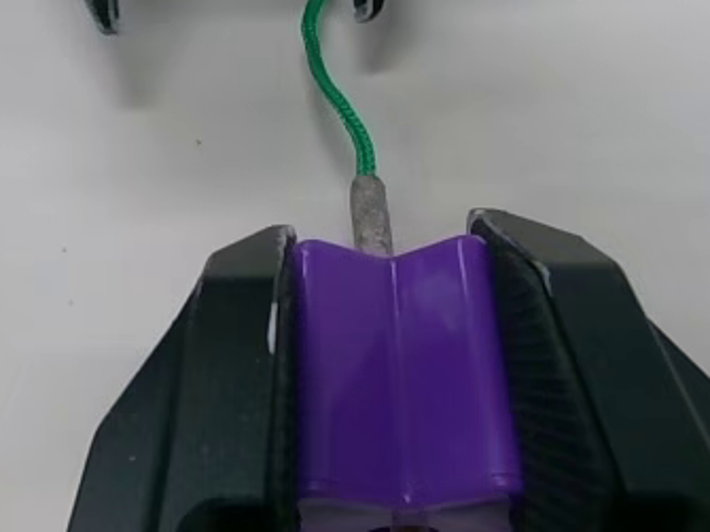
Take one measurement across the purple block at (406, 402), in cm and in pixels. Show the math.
True size ≈ 2.8 cm
Edges: (401, 257), (411, 522)
Size in the image = √((411 − 401)² + (522 − 257)²) = 265 px
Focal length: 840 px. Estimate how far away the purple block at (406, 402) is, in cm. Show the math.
Depth = focal length × true size ÷ size in the image = 840 × 2.8 ÷ 265 = 8.9 cm
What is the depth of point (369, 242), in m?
0.117
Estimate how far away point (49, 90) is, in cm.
14.8
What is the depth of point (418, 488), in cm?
7.6
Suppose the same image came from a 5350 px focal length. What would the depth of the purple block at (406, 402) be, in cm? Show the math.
Depth = focal length × true size ÷ size in the image = 5350 × 2.8 ÷ 265 = 56.5 cm
